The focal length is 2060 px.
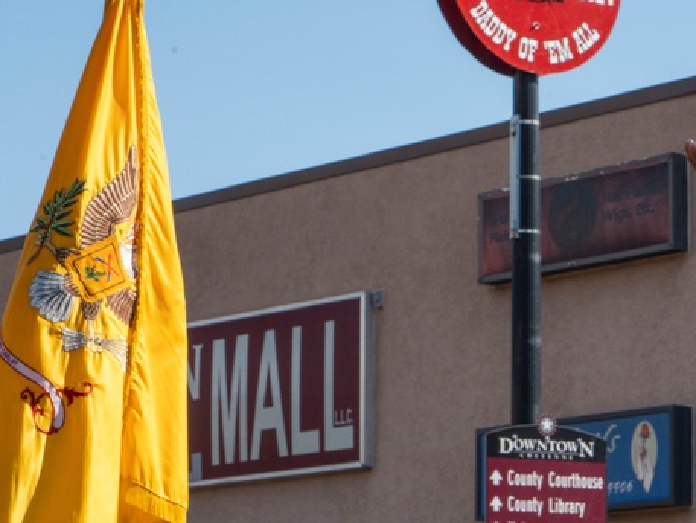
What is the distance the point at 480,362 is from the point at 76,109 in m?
9.43

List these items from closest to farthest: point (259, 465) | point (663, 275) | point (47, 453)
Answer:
point (47, 453)
point (663, 275)
point (259, 465)

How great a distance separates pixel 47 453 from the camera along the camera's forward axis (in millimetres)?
8221

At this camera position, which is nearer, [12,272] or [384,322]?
[384,322]

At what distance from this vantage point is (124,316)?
28.4 feet

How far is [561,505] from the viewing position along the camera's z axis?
10081 millimetres

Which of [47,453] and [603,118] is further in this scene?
[603,118]

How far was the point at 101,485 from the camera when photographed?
8201mm

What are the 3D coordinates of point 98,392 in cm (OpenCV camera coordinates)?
(-100, 53, 840)

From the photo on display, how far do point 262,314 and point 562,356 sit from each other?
3647mm

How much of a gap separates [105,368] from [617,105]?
9.36 m

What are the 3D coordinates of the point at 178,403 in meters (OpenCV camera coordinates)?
(-0.70, 0.59, 8.63)

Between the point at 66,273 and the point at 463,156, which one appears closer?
the point at 66,273

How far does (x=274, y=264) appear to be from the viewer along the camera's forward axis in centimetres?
1998

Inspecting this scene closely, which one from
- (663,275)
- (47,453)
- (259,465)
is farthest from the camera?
(259,465)

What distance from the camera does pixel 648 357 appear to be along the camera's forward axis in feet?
55.1

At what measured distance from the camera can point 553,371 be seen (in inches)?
686

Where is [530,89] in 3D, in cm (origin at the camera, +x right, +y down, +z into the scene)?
(93, -88, 1044)

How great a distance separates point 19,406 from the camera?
830 centimetres

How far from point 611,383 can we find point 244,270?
4674 mm

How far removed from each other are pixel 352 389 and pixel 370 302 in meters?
0.81

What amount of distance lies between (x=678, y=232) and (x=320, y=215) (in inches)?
169

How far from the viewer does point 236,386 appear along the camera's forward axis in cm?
2000
